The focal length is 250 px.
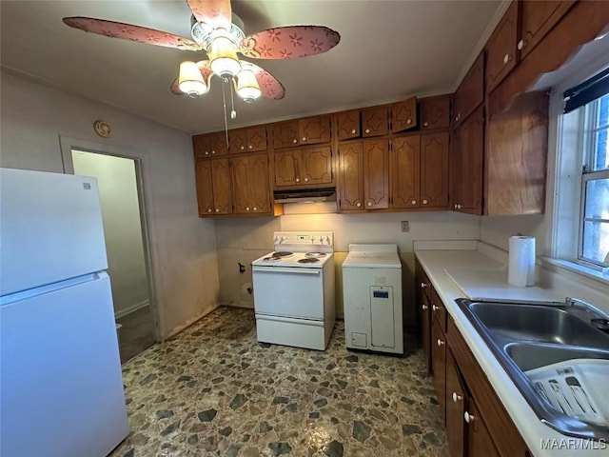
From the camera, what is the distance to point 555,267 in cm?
137

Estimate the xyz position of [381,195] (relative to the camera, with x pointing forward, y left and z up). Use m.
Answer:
(2.60, -0.80, 0.34)

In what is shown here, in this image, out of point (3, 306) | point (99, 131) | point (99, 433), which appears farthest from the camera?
point (99, 131)

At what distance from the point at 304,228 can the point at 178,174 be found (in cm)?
171

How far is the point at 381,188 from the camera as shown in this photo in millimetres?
2592

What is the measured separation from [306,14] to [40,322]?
82.1 inches

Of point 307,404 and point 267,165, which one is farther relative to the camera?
point 267,165

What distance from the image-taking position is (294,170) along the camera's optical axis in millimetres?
2834

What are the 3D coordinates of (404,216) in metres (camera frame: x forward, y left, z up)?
(2.84, -1.15, 0.14)

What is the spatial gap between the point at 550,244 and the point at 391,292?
1180mm

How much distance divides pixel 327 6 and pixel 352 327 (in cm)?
243

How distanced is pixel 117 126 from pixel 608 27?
317cm

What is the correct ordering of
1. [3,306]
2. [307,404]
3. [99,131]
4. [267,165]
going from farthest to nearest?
[267,165], [99,131], [307,404], [3,306]

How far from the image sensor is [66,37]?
1411 mm

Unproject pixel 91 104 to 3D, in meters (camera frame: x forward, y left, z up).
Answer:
(2.16, 1.86, 1.09)

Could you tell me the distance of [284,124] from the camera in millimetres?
2822

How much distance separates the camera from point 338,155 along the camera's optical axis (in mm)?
2678

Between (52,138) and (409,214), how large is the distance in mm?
3315

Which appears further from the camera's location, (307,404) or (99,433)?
(307,404)

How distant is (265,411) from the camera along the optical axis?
1.81m

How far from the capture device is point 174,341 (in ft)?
9.22

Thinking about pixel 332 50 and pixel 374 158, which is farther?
pixel 374 158

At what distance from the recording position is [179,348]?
8.73 ft
